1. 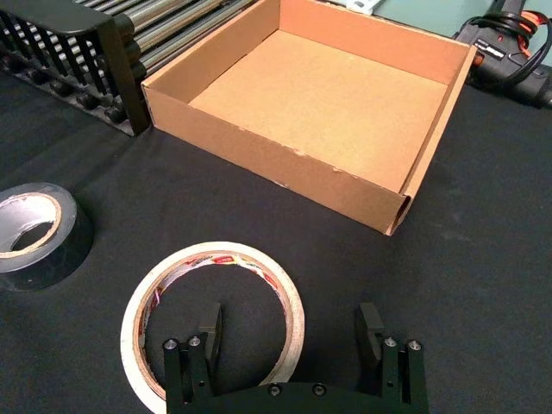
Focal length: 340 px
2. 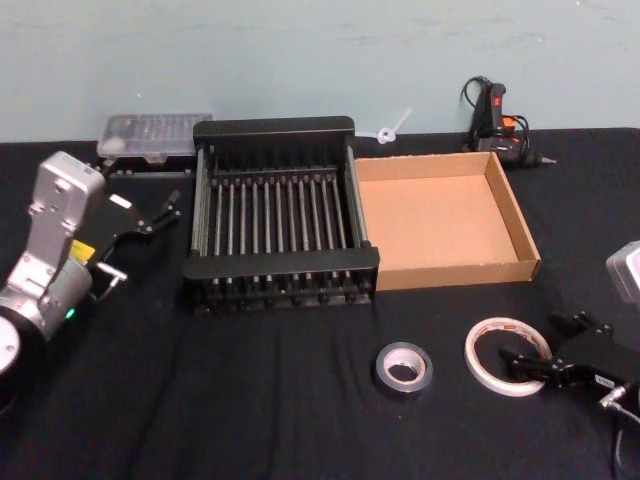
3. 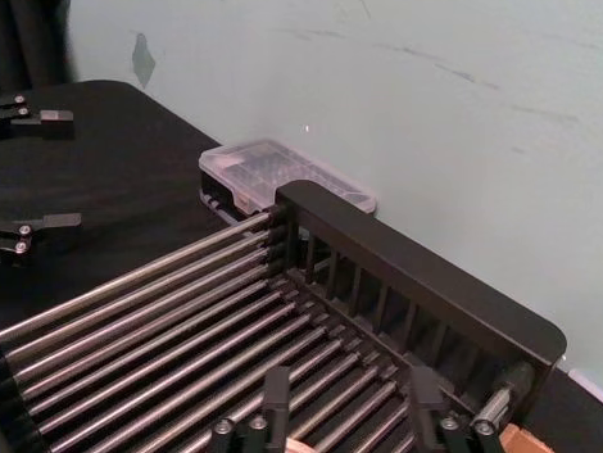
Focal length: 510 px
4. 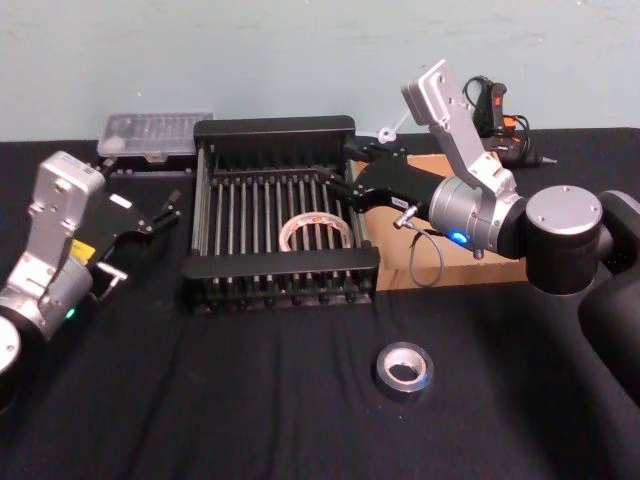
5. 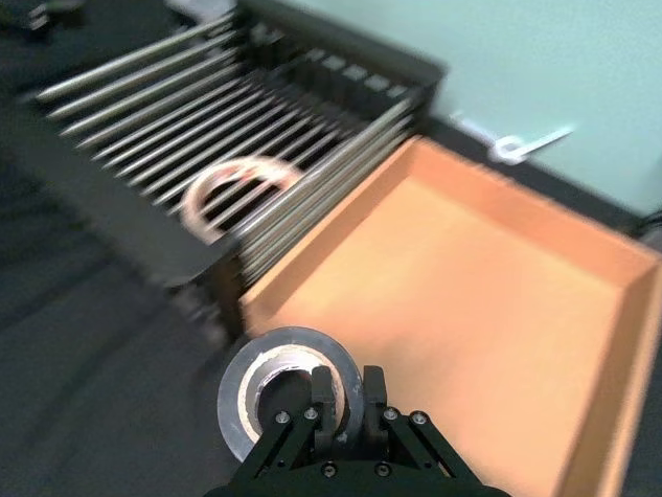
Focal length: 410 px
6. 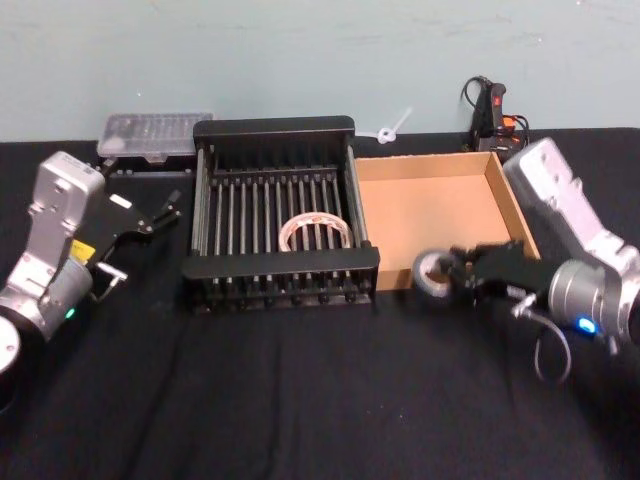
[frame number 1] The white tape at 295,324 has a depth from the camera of 0.175 metres.
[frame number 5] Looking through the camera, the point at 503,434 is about 0.230 metres away.
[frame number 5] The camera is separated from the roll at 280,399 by 0.237 metres.
